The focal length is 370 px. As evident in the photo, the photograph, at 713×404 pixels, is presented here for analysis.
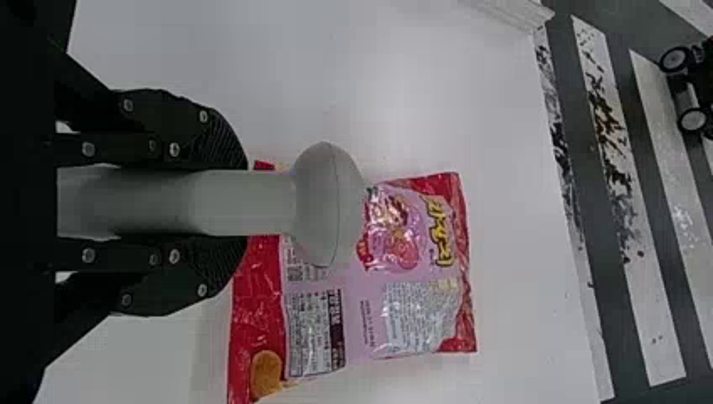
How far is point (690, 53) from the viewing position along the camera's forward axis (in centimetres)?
281.3

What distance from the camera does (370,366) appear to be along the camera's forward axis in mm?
329

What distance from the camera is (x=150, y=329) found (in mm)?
246

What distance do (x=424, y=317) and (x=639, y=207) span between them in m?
2.547

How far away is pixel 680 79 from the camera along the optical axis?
3132 mm

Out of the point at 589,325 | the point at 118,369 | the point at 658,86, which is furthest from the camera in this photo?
the point at 658,86

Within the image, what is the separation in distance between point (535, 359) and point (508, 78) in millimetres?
392

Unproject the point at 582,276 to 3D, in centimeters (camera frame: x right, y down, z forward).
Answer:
(107.6, 37.3, 177.1)

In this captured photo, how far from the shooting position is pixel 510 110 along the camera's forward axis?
0.532 metres

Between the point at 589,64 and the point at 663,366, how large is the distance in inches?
71.94

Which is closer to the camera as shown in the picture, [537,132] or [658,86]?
[537,132]

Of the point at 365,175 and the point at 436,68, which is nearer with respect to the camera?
the point at 365,175

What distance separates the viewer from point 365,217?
29.1cm

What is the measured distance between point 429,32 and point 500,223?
0.876 feet

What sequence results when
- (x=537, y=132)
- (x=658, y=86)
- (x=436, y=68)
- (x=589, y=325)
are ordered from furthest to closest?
1. (x=658, y=86)
2. (x=589, y=325)
3. (x=537, y=132)
4. (x=436, y=68)

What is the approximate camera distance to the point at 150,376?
240 millimetres

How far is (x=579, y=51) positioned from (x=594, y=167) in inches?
32.27

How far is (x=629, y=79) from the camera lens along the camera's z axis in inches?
103.11

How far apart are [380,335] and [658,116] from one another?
11.074 ft

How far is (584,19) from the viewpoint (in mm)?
2497

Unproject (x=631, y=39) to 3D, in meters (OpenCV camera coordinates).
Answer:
(2.107, -1.260, 2.833)

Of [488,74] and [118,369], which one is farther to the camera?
[488,74]

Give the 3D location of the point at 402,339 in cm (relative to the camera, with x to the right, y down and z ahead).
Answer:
(3.1, 10.7, 28.0)
